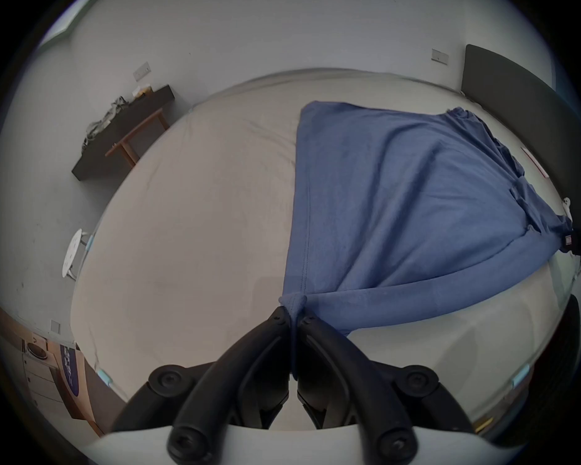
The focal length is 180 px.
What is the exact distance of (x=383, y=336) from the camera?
129 millimetres

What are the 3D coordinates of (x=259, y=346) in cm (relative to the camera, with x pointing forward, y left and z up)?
(6.8, 1.4, -5.1)

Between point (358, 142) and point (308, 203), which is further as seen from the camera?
point (358, 142)

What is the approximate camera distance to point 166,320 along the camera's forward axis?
0.520 ft

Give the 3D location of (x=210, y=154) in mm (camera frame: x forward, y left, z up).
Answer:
(339, 177, 173)

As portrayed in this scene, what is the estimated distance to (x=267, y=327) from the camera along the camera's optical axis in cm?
8.3

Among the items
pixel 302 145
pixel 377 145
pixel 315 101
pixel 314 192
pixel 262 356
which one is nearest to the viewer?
pixel 262 356

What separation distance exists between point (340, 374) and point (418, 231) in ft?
0.55

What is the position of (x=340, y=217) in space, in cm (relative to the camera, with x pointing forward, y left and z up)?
(18.4, -5.4, 1.7)

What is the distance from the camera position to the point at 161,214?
0.26 m

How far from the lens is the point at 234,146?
334 mm

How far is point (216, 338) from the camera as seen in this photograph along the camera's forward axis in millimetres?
144

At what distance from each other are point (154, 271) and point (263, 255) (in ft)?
0.55

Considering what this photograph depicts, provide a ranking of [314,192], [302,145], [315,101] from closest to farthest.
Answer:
1. [314,192]
2. [302,145]
3. [315,101]

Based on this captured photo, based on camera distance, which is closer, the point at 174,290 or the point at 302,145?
the point at 174,290

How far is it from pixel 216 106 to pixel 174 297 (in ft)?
2.65

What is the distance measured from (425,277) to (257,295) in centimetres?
16.2

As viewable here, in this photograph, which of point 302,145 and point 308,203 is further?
point 302,145

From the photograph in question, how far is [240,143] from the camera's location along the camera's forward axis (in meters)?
0.34

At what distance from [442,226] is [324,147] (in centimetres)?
20.8

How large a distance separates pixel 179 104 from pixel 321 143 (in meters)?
1.43

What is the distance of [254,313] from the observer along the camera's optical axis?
15.3 cm

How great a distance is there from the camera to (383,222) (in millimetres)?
167
